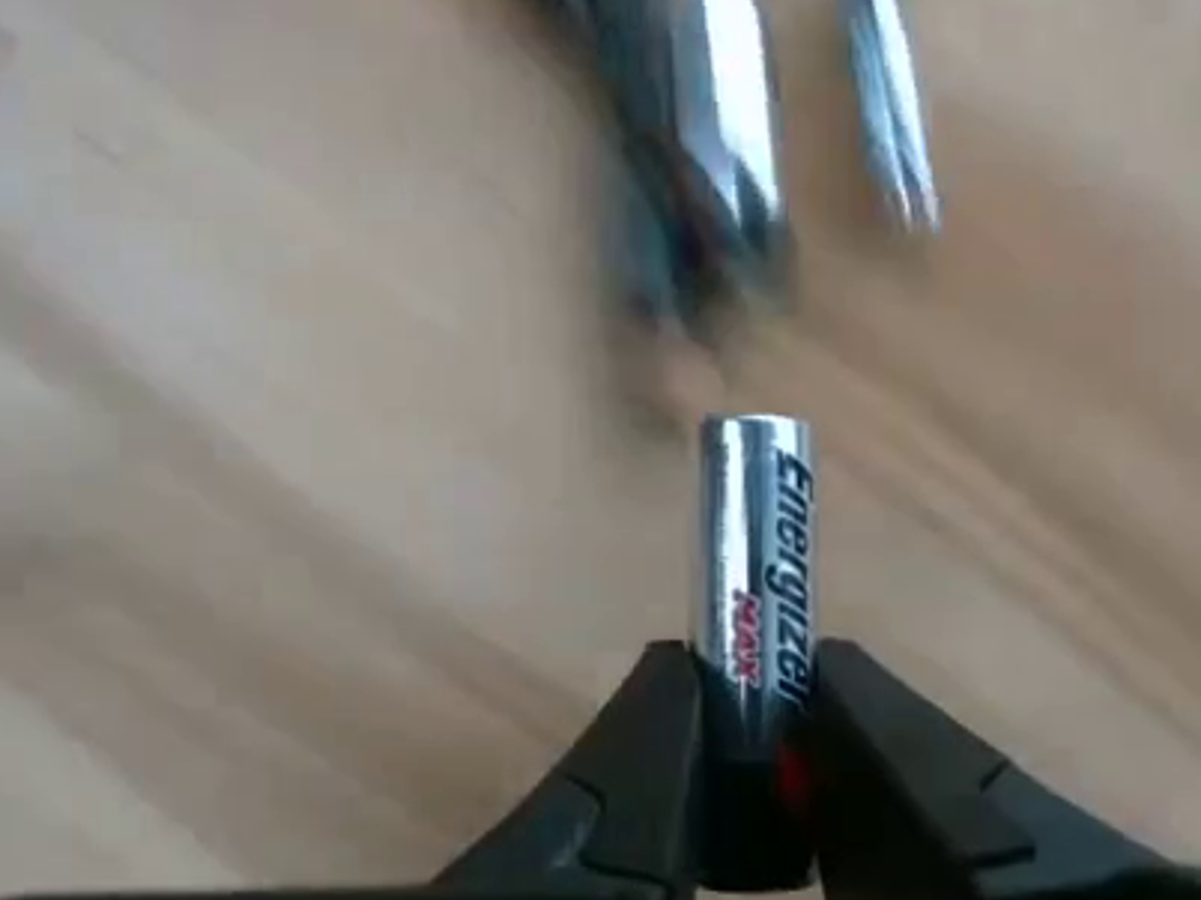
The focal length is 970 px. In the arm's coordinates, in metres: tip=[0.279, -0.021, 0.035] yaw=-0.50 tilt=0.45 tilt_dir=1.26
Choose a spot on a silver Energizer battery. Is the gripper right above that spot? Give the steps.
Silver Energizer battery: pixel (754, 566)
Going straight down, the gripper lands at: (758, 689)
Gap right in the image ~ 0.000 m
Gap up in the image ~ 0.013 m
Image right, in the arm's axes = (cos(yaw), sin(yaw)) = (cos(-0.50), sin(-0.50)) = (0.878, -0.479)
Image up, in the arm's axes = (-sin(yaw), cos(yaw)) = (0.479, 0.878)
Move = gap right * image right + gap up * image up = 0.000 * (0.878, -0.479) + 0.013 * (0.479, 0.878) = (0.006, 0.011) m
Target = tip + move = (0.279, -0.021) + (0.006, 0.011) = (0.285, -0.010) m
Distance to move = sqrt(0.006**2 + 0.011**2) = 0.013 m
Lined up (within 0.02 m)? 0.013 < 0.02, so yes
